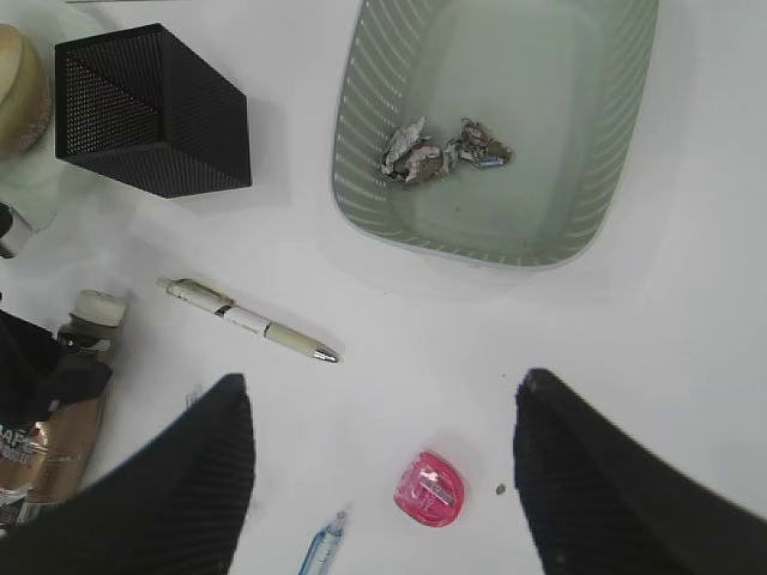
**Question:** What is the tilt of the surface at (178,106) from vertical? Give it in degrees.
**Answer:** 1

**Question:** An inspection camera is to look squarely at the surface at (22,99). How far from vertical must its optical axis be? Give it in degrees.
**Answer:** 89

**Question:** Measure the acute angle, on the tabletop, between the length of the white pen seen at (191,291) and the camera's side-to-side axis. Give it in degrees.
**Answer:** 23

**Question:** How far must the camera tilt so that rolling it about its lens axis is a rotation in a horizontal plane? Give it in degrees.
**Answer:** 14

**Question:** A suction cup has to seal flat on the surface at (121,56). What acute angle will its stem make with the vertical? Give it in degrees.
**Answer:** 90

